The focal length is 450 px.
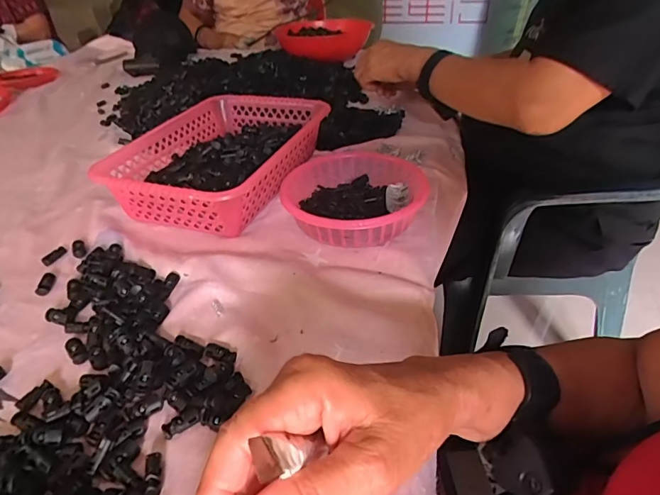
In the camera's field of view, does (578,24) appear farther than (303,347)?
Yes

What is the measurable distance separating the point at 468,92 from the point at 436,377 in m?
0.483

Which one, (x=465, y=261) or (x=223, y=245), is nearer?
(x=223, y=245)

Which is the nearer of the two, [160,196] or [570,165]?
[160,196]

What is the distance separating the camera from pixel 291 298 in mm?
436

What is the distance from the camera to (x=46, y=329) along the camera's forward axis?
16.91 inches

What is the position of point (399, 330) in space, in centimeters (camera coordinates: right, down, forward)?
(6.3, 7.6, 40.9)

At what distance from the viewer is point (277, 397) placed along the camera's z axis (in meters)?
0.202

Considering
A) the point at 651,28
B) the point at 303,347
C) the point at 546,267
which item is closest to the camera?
the point at 303,347

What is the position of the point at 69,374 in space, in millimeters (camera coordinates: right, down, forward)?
(-222, 109, 386)

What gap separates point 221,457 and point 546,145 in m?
0.593

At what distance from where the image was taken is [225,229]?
0.523 m

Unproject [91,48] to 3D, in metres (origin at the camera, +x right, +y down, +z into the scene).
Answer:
(-0.672, -0.560, 1.271)

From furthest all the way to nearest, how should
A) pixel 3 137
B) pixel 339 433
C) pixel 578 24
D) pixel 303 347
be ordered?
pixel 3 137
pixel 578 24
pixel 303 347
pixel 339 433

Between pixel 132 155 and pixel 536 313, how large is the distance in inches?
37.41

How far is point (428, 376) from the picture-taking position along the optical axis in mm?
245

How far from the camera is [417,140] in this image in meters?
0.718

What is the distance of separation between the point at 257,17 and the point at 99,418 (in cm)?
125.4

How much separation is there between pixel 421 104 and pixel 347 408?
0.710 meters

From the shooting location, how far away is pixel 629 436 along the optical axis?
0.292 metres

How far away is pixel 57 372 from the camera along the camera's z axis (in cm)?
38.8

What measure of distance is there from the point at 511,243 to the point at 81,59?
1.253m

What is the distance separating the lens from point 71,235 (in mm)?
547
